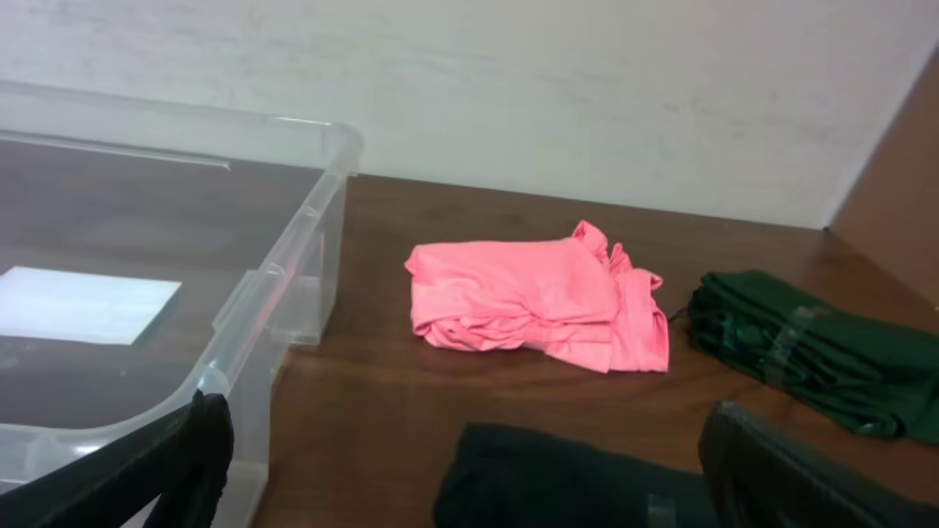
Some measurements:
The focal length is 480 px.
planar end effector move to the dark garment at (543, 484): Right: 4.0 cm, down: 13.4 cm.
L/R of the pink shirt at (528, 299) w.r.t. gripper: Right.
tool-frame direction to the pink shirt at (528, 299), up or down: Down.
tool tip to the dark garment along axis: 10.3 cm.
